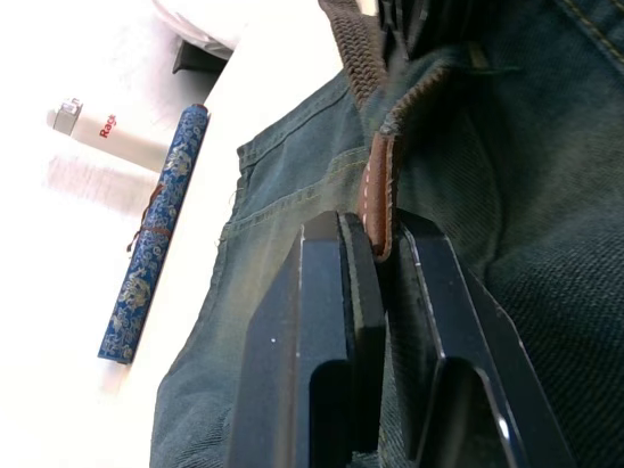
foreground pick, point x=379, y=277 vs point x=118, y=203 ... Point x=379, y=277.
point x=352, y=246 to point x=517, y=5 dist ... 101mm.
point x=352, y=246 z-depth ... 75mm.
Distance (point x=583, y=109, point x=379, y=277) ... 68mm.
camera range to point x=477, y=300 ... 65mm.
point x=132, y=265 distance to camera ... 609mm.
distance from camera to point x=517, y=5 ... 126mm.
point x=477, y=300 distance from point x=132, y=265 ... 606mm.
